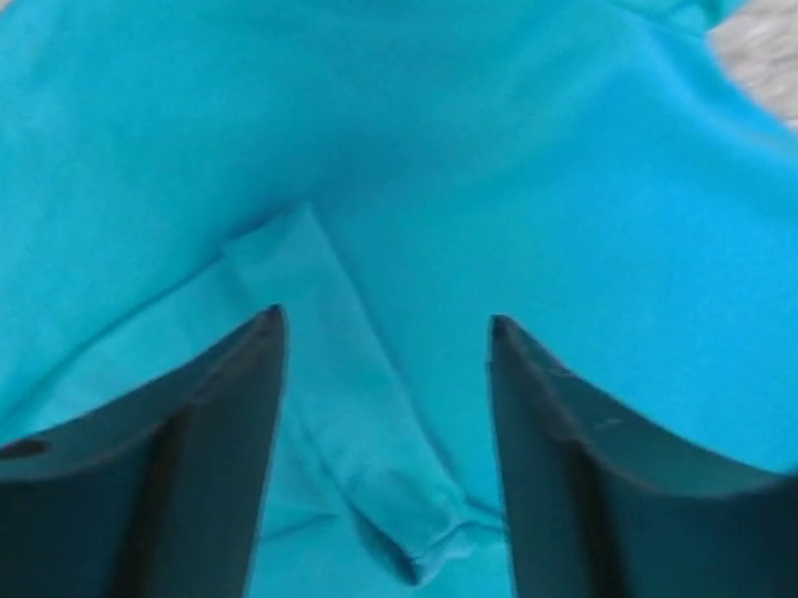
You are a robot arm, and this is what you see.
Question: Project the fingertip-to-fabric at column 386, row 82 vector onto the approach axis: how long is it? Use cm. Reply in plain English.
Answer: Looking down the gripper's axis, the fingertips are behind the fabric by 11.0 cm.

Question: Within 4 cm, is the end effector aimed at the fabric?
Answer: Yes.

